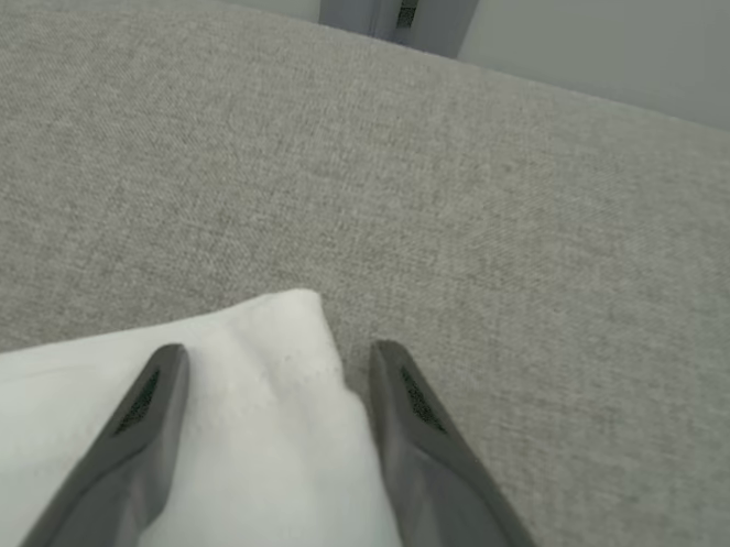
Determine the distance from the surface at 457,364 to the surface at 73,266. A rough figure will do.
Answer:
Around 10 centimetres.
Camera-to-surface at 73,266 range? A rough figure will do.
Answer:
Around 12 centimetres.
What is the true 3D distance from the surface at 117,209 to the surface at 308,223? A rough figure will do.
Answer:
Around 5 centimetres.
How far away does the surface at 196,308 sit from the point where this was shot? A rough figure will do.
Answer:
Around 13 centimetres.
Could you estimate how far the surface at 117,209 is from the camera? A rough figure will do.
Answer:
Around 13 centimetres.
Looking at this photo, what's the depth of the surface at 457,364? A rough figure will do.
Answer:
Around 14 centimetres.
